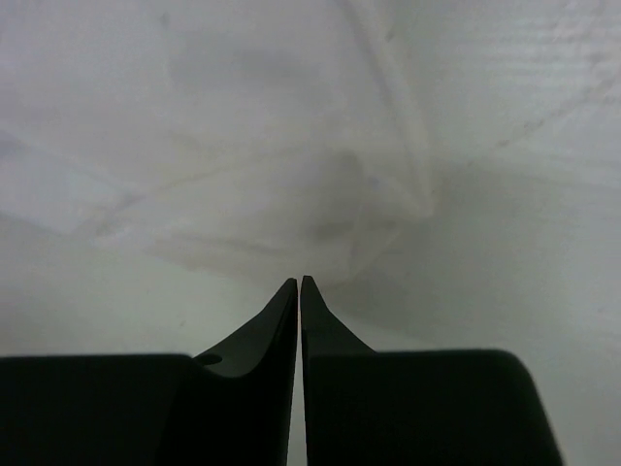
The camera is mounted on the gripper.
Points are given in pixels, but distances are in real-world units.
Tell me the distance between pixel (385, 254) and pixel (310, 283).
about 3.6 centimeters
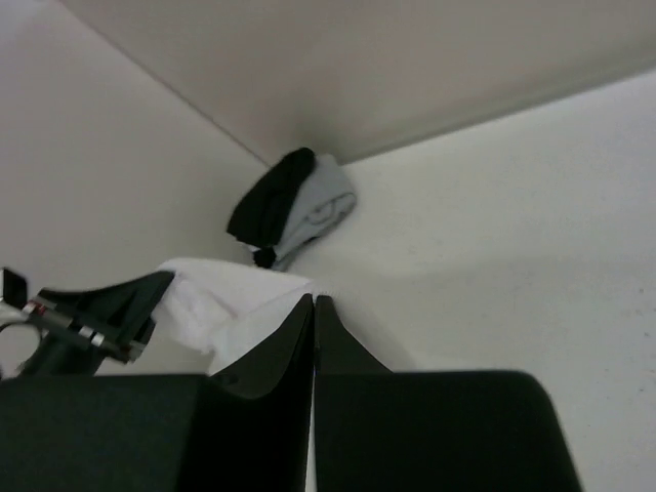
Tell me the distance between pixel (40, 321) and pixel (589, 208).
about 55.4 centimeters
